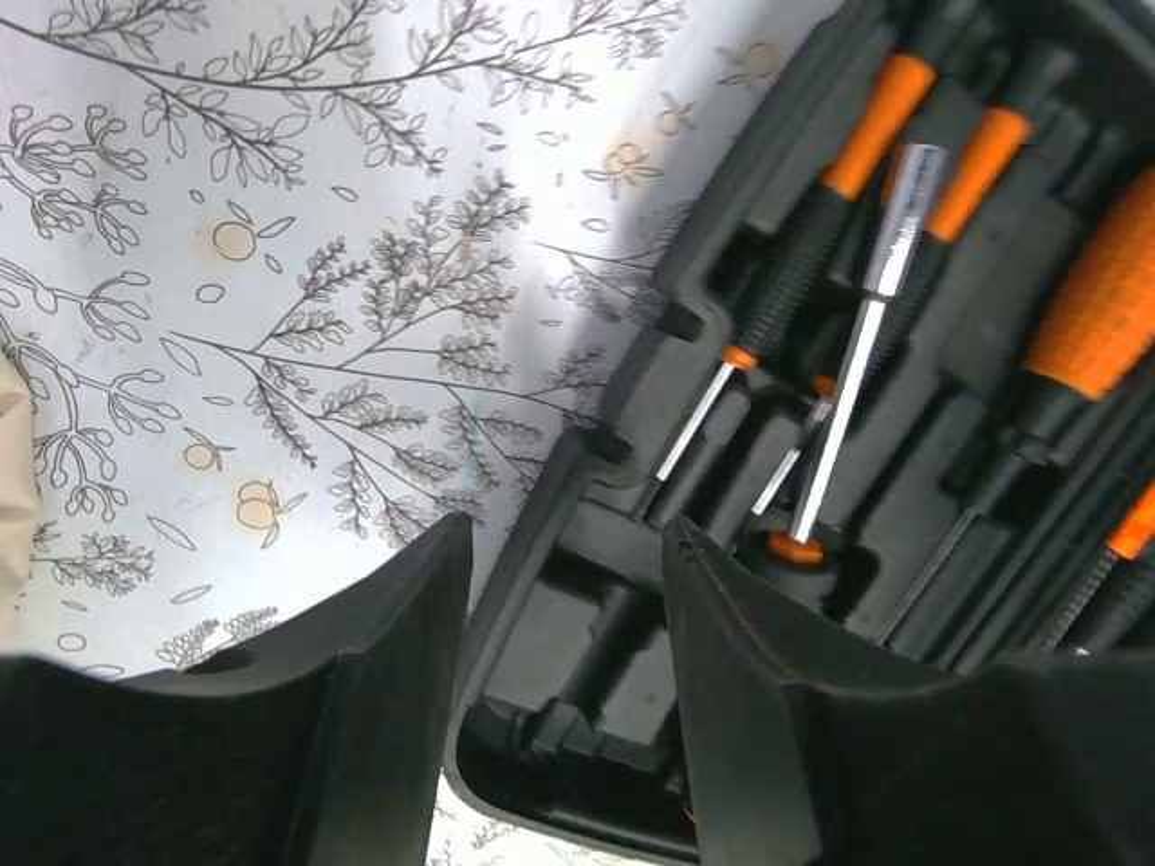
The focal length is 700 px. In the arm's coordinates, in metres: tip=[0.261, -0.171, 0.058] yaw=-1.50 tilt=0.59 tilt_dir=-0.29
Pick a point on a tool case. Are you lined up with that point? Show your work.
Tool case: at (563, 747)
Going straight down, the gripper lands at: (547, 497)
Gap right in the picture ≈ 0.006 m
Gap up in the picture ≈ -0.086 m
Picture right, in the arm's axes = (cos(yaw), sin(yaw)) = (cos(-1.50), sin(-1.50)) = (0.071, -0.997)
Picture up, in the arm's axes = (-sin(yaw), cos(yaw)) = (0.997, 0.071)
Move = gap right * picture right + gap up * picture up = 0.006 * (0.071, -0.997) + (-0.086) * (0.997, 0.071) = (-0.085, -0.012) m
Goal = tip + move = (0.261, -0.171) + (-0.085, -0.012) = (0.176, -0.183) m
Length of the move = sqrt((-0.085)^2 + (-0.012)^2) = 0.086 m
Lined up (within 0.02 m)? 0.086 >= 0.02, so no
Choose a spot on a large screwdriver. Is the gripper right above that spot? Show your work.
Large screwdriver: at (1096, 329)
Going straight down, the gripper lands at: (547, 497)
Gap right in the picture ≈ 0.148 m
Gap up in the picture ≈ 0.036 m
Picture right, in the arm's axes = (cos(yaw), sin(yaw)) = (cos(-1.50), sin(-1.50)) = (0.071, -0.997)
Picture up, in the arm's axes = (-sin(yaw), cos(yaw)) = (0.997, 0.071)
Move = gap right * picture right + gap up * picture up = 0.148 * (0.071, -0.997) + 0.036 * (0.997, 0.071) = (0.046, -0.145) m
Goal = tip + move = (0.261, -0.171) + (0.046, -0.145) = (0.307, -0.316) m
Length of the move = sqrt(0.046^2 + (-0.145)^2) = 0.152 m
Lined up (within 0.02 m)? 0.152 >= 0.02, so no
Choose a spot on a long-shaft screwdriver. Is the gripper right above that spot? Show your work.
Long-shaft screwdriver: at (807, 235)
Going straight down, the gripper lands at: (547, 497)
Gap right in the picture ≈ 0.061 m
Gap up in the picture ≈ 0.060 m
Picture right, in the arm's axes = (cos(yaw), sin(yaw)) = (cos(-1.50), sin(-1.50)) = (0.071, -0.997)
Picture up, in the arm's axes = (-sin(yaw), cos(yaw)) = (0.997, 0.071)
Move = gap right * picture right + gap up * picture up = 0.061 * (0.071, -0.997) + 0.060 * (0.997, 0.071) = (0.064, -0.057) m
Goal = tip + move = (0.261, -0.171) + (0.064, -0.057) = (0.325, -0.228) m
Length of the move = sqrt(0.064^2 + (-0.057)^2) = 0.086 m
Lined up (within 0.02 m)? 0.086 >= 0.02, so no
